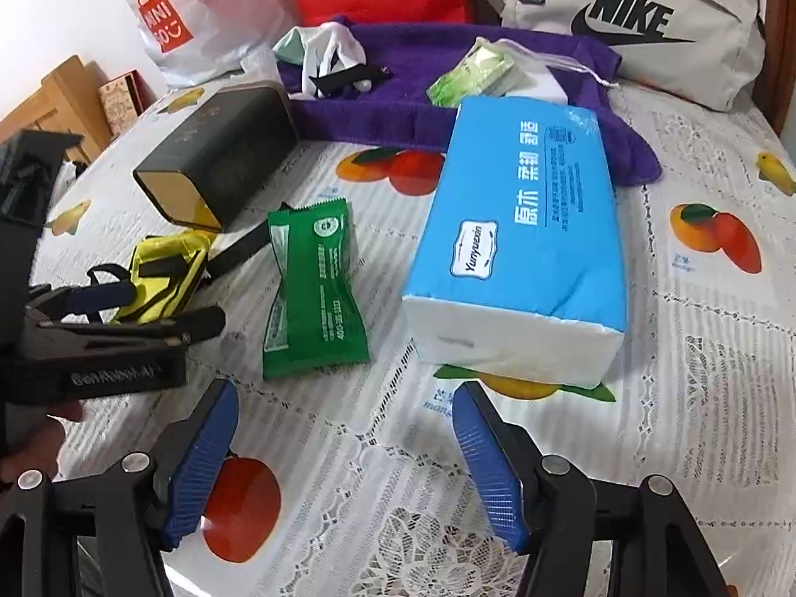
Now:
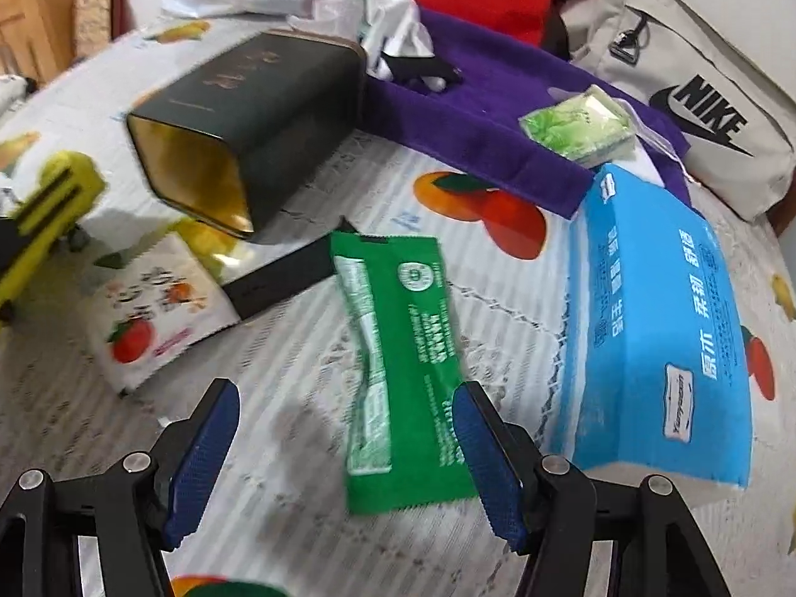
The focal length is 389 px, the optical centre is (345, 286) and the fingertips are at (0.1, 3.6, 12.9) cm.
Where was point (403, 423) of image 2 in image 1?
[300, 317]
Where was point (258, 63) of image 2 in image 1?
[207, 117]
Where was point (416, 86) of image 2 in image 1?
[349, 92]
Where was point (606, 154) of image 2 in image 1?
[495, 90]
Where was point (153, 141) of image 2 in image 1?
[152, 185]
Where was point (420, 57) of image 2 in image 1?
[346, 69]
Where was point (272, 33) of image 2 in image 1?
[220, 91]
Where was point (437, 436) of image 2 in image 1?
[321, 322]
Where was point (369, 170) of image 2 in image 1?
[306, 166]
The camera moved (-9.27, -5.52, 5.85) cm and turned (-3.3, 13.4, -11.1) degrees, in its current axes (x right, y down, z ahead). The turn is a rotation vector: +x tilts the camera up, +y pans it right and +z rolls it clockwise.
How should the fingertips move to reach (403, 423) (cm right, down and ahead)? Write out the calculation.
Match in image 1: (300, 317)
Lens distortion: small
Corrected for the turn = (300, 317) rotated by (3.3, -13.4, 11.1) degrees = (201, 277)
Parallax in x = 201 - 403 = -202 px
Pixels from centre = 201 - 345 = -144 px
Depth = (focal length · move right - pixels from centre · move ahead) / parallax = (389 · (-9.27) - (-144) · 5.85) / (-202) = (-3606.03 - (-842.4)) / (-202) = -2763.63 / (-202) = 13.7 cm
Right of the camera ≈ 2.1 cm
Down from the camera ≈ 5.1 cm
From the fingertips = (right, down, depth) - fingertips = (2.1, 5.1, 13.7) - (0.1, 3.6, 12.9) = (2.0, 1.5, 0.8) cm
Would the fingertips close on that exact spot? maybe
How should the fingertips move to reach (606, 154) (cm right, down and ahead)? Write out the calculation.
Match in image 1: (495, 90)
Lens distortion: too large to triangulate
Depth ≈ 20.4 cm
Right of the camera ≈ 17.3 cm
Down from the camera ≈ -8.8 cm
From the fingertips = (right, down, depth) - fingertips = (17.3, -8.8, 20.4) - (0.1, 3.6, 12.9) = (17.2, -12.4, 7.5) cm
Would the fingertips close on that exact spot? no
